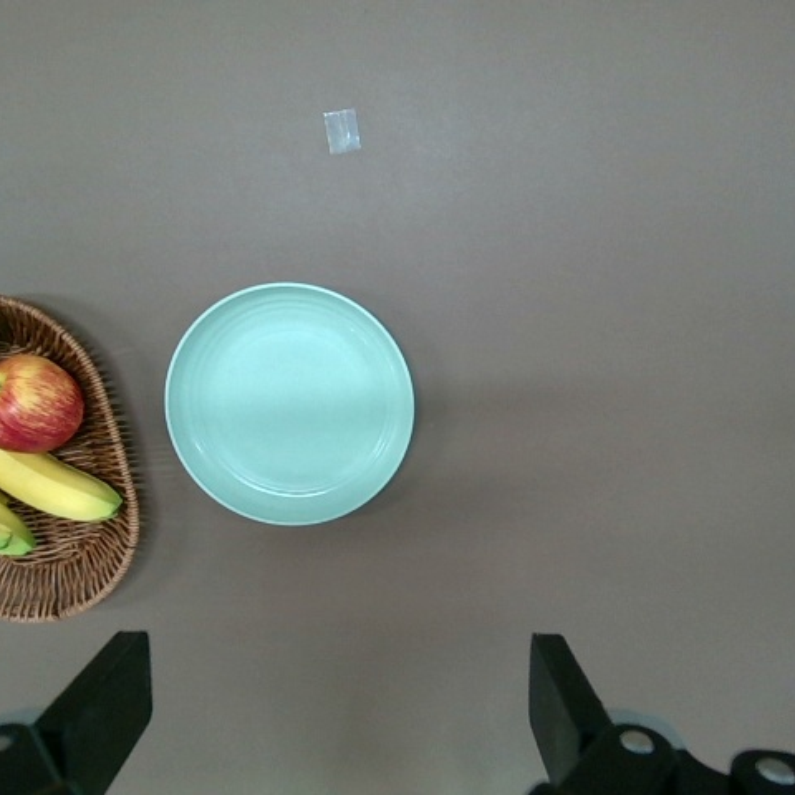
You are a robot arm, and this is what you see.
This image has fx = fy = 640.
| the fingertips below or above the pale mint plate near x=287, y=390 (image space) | below |
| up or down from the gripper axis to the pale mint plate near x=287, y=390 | up |
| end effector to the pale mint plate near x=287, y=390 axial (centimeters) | 36.8 |
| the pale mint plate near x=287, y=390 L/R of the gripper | left |
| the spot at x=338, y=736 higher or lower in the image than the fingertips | lower |
